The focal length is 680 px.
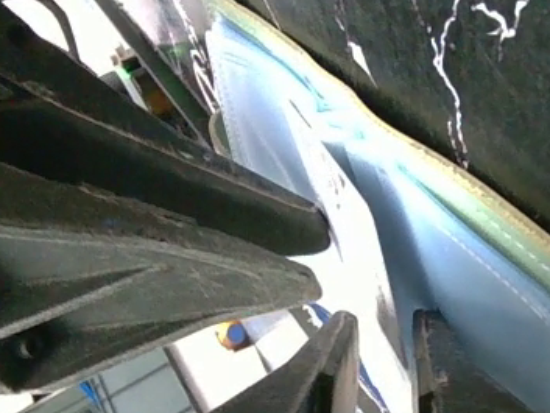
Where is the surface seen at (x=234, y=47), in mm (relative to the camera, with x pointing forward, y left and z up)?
(181, 9, 40)

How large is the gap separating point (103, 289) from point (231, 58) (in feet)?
0.228

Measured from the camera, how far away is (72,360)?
0.585ft

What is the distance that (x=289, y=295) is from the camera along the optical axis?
16.5cm

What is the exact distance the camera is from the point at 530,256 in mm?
92

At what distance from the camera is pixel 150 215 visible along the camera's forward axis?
0.153 m

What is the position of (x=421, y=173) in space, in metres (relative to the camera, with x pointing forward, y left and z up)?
(0.114, -0.025, 0.006)

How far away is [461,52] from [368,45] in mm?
30

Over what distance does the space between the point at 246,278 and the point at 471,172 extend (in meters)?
0.070

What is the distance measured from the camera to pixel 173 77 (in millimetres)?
354

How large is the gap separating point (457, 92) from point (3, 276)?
0.372 feet

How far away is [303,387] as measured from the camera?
10.0cm

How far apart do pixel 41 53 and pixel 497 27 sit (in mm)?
112

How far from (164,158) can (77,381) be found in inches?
2.39

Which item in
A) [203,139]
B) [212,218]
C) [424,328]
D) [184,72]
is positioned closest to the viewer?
[424,328]

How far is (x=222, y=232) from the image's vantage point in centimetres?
15.9

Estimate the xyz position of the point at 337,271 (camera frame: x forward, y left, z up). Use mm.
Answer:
(186, -17, -18)

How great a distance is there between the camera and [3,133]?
6.30 inches

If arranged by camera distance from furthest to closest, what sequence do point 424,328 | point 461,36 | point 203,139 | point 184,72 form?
point 203,139, point 184,72, point 424,328, point 461,36

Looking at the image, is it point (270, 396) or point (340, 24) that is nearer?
point (270, 396)

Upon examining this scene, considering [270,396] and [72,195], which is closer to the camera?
[270,396]

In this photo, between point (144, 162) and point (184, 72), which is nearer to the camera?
point (144, 162)

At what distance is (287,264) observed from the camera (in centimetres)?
16.0
